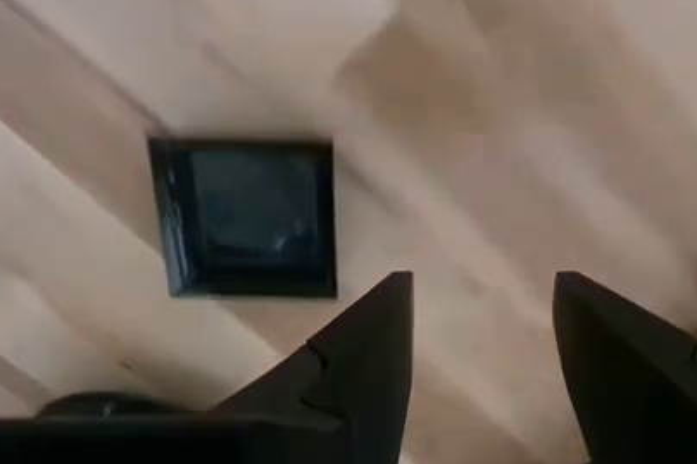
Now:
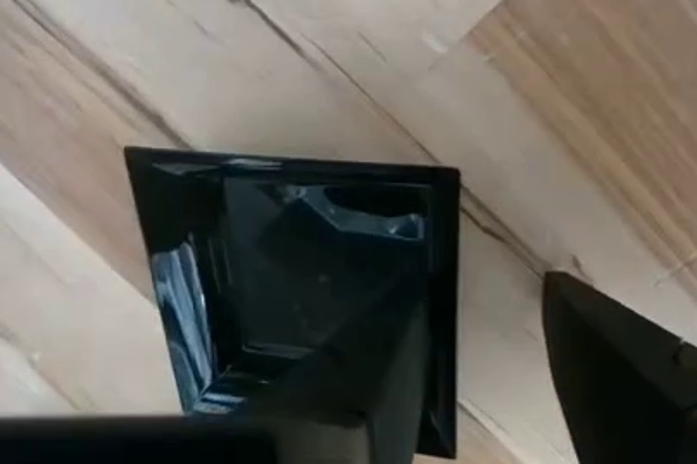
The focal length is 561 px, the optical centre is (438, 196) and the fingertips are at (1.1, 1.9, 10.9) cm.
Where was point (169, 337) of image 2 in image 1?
[165, 258]
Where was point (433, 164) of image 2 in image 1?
[318, 137]
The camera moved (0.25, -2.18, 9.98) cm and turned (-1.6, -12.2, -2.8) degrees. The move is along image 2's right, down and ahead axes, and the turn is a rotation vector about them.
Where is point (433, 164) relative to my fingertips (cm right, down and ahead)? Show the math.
Same point in image 1: (318, 137)
Lens distortion: small
Corrected for the turn = (318, 137) rotated by (1.6, 12.2, 2.8) degrees = (442, 120)
Shift in y = 120 − 164 = -44 px
Pixels from centre = 120 − 196 = -76 px
Depth = (focal length × move down − pixels from centre × move ahead) / shift = (561 × (-2.18) − (-76) × 9.98) / (-44) = (-1222.98 − (-758.48)) / (-44) = -464.5 / (-44) = 10.6 cm
Right of the camera = (x − centre x) × depth / focal length = (433 − 438) × 10.6 / 561 = -0.1 cm
Down from the camera = (y − centre y) × depth / focal length = (164 − 196) × 10.6 / 561 = -0.6 cm
From the fingertips = (right, down, depth) − fingertips = (-0.1, -0.6, 10.6) − (1.1, 1.9, 10.9) = (-1.2, -2.5, -0.3) cm
Is that point where the fingertips would close? no
